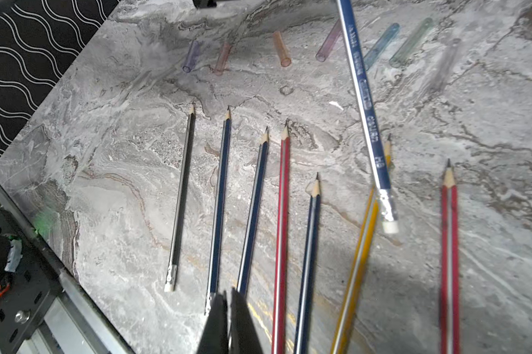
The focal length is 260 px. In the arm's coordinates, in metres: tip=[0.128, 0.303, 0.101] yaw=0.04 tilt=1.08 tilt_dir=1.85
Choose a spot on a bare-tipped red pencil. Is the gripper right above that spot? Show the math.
Bare-tipped red pencil: at (448, 295)
Spot straight below the gripper: (291, 323)
Error right in the picture ≈ 0.090 m
Error up in the picture ≈ 0.011 m
Picture right, in the arm's axes = (cos(yaw), sin(yaw)) = (cos(0.04), sin(0.04)) = (0.999, 0.040)
Picture up, in the arm's axes = (-sin(yaw), cos(yaw)) = (-0.040, 0.999)
Move = error right × picture right + error up × picture up = 0.090 × (0.999, 0.040) + 0.011 × (-0.040, 0.999) = (0.089, 0.015) m
Target = tip + move = (0.128, 0.303) + (0.089, 0.015) = (0.217, 0.318) m
Length of the move = √(0.089² + 0.015²) = 0.090 m
Lined up (within 0.02 m)? 0.090 ≥ 0.02, so no
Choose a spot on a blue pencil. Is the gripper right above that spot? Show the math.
Blue pencil: at (352, 53)
Spot straight below the gripper: (291, 323)
Error right in the picture ≈ 0.064 m
Error up in the picture ≈ 0.100 m
Picture right, in the arm's axes = (cos(yaw), sin(yaw)) = (cos(0.04), sin(0.04)) = (0.999, 0.040)
Picture up, in the arm's axes = (-sin(yaw), cos(yaw)) = (-0.040, 0.999)
Move = error right × picture right + error up × picture up = 0.064 × (0.999, 0.040) + 0.100 × (-0.040, 0.999) = (0.060, 0.102) m
Target = tip + move = (0.128, 0.303) + (0.060, 0.102) = (0.188, 0.405) m
Length of the move = √(0.060² + 0.102²) = 0.118 m
Lined up (within 0.02 m)? 0.118 ≥ 0.02, so no
